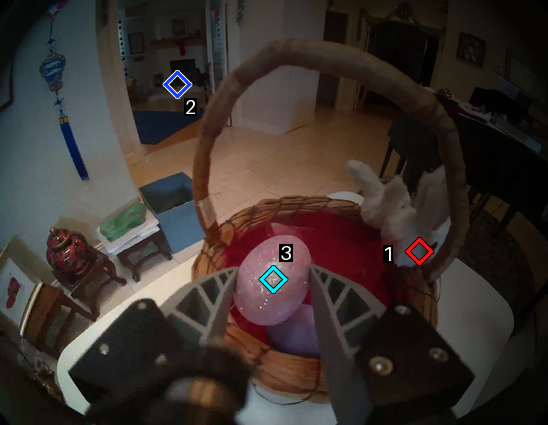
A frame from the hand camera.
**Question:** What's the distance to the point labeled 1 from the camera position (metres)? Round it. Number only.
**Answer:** 0.2

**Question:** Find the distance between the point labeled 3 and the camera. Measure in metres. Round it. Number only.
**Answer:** 0.1

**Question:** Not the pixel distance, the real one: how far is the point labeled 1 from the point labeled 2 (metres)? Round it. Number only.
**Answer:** 6.1

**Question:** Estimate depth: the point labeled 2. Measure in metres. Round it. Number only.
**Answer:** 4.7

